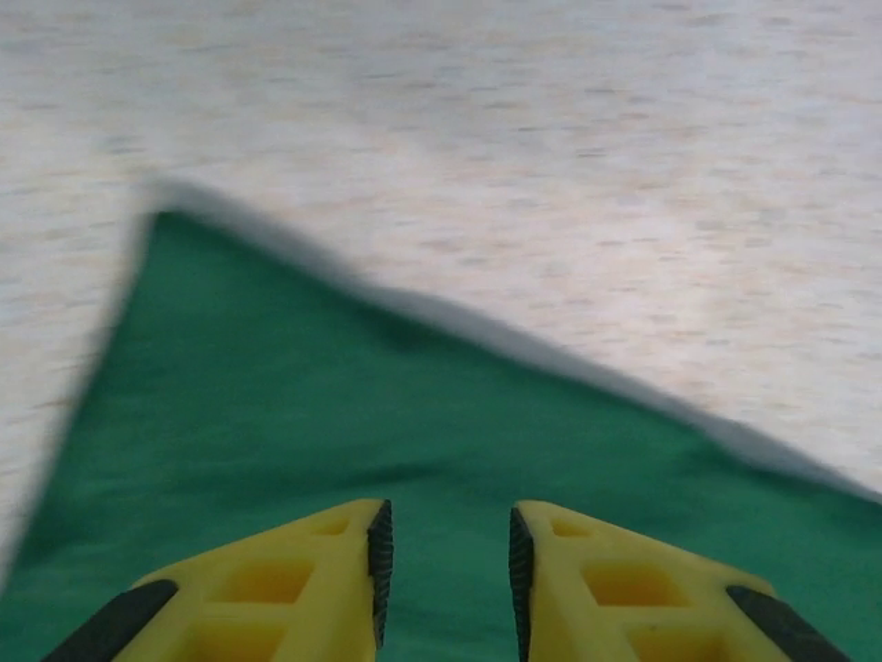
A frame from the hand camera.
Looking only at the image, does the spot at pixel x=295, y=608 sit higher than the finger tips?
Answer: no
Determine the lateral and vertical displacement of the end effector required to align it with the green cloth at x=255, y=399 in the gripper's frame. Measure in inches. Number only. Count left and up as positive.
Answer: (+2.4, -1.0)
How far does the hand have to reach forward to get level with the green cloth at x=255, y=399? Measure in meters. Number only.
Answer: 0.074
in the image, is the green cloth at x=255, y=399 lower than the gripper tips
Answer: no
